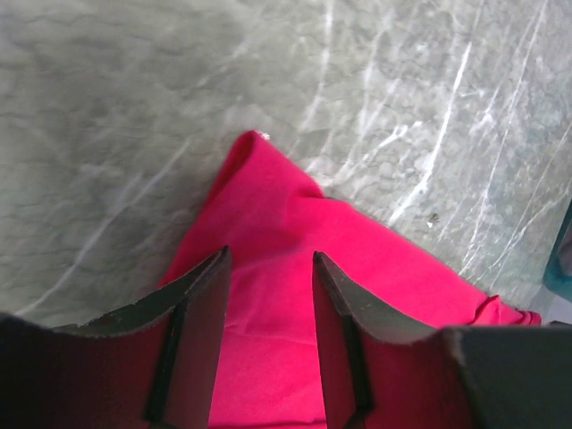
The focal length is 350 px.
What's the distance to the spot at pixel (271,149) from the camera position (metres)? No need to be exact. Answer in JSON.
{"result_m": 0.15}

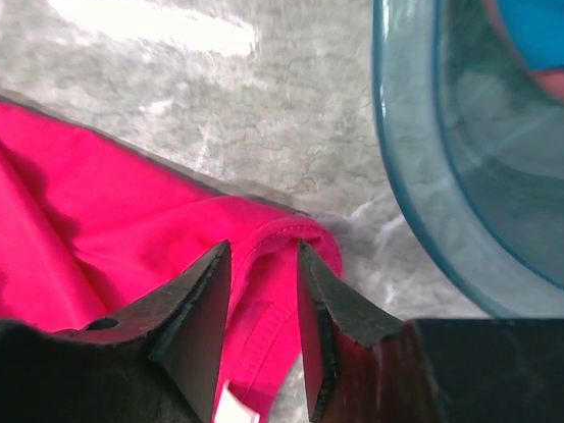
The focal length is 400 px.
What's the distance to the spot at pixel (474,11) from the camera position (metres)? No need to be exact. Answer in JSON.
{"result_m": 0.15}

